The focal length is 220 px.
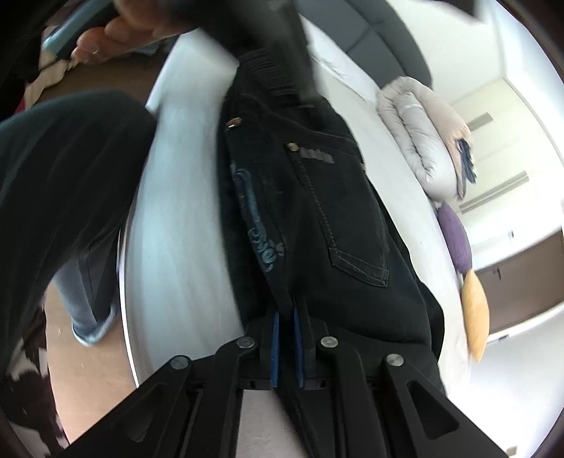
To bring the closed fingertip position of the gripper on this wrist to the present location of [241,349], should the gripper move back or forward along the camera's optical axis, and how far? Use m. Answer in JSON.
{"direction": "back", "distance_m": 0.059}

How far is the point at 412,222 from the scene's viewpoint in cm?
50.7

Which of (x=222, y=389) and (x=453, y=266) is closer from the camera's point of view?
(x=222, y=389)

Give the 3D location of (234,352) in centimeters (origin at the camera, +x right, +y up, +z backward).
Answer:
(-1.6, -3.7, -6.8)

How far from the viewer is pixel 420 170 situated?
0.903 metres

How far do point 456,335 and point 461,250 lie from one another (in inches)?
23.83

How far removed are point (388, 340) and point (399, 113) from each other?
133.6cm

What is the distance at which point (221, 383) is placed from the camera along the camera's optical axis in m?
0.053

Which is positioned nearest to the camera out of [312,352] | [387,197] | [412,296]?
[312,352]

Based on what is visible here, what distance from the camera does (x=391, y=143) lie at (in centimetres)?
85.0

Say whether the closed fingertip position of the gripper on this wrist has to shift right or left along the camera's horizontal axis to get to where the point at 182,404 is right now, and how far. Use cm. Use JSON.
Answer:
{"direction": "left", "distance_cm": 3.0}

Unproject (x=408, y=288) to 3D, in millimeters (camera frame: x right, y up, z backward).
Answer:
(123, -44, -186)

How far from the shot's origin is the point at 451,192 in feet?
3.460

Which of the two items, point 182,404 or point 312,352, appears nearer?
point 182,404

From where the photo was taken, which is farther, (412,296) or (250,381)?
(412,296)

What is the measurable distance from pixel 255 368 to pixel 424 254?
1.868 ft

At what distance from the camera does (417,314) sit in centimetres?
16.7

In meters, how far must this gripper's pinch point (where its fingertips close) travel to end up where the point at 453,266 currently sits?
1.178

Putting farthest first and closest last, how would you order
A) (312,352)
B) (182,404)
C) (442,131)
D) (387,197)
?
1. (442,131)
2. (387,197)
3. (312,352)
4. (182,404)

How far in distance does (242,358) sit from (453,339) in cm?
73.6

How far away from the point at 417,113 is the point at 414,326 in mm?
1238

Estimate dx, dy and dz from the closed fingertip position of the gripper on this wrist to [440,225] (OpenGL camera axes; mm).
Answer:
(899, 139, -886)

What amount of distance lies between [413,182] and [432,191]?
0.288 metres

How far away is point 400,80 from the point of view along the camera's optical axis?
98.7 centimetres

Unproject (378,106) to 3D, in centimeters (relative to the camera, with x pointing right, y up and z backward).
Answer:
(60.9, 86.7, -109.0)

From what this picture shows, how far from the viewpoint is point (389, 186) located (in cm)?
48.4

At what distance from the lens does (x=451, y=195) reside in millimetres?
1082
